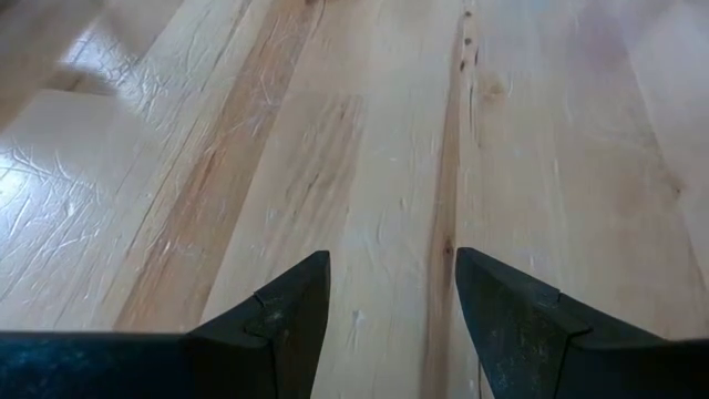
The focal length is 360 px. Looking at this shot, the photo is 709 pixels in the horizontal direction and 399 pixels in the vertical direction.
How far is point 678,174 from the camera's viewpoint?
155 mm

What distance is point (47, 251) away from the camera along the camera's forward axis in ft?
0.461

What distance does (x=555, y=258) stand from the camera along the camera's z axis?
0.448 ft

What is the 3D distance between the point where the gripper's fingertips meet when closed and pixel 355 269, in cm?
2.9

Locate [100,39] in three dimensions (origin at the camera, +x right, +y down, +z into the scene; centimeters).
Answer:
(-15.1, -9.6, 20.9)

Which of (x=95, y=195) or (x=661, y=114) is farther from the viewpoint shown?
(x=661, y=114)

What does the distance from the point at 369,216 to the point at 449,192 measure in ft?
0.118

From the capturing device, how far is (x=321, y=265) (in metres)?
0.091

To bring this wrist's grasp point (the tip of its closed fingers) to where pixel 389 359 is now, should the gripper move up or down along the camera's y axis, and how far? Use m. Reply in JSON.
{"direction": "down", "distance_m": 0.033}

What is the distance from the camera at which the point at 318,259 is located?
3.77 inches

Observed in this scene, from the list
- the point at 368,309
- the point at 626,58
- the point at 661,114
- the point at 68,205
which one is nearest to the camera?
the point at 368,309

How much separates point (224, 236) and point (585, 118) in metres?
0.175

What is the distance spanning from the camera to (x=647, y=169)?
0.157 m

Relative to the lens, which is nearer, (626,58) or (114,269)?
(114,269)

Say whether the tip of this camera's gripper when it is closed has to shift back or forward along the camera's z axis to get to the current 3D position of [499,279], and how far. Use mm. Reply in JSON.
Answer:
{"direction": "back", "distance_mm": 30}

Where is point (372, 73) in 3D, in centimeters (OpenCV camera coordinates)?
(0.8, -6.9, 19.0)

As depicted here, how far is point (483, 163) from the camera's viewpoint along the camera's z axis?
159 millimetres

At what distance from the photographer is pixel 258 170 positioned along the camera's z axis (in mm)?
159

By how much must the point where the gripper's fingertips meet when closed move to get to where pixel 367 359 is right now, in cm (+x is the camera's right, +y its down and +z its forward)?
(-0.7, 3.3, 1.0)

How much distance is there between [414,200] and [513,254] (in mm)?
44

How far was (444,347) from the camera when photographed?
121 millimetres

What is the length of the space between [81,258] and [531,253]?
0.175 m

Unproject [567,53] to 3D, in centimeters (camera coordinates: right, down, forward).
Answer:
(11.7, -8.3, 19.7)

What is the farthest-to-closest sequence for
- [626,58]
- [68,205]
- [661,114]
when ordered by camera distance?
[626,58], [661,114], [68,205]

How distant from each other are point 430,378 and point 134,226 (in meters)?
0.128

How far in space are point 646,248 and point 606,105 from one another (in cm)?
7.7

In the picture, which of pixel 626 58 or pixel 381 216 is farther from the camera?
pixel 626 58
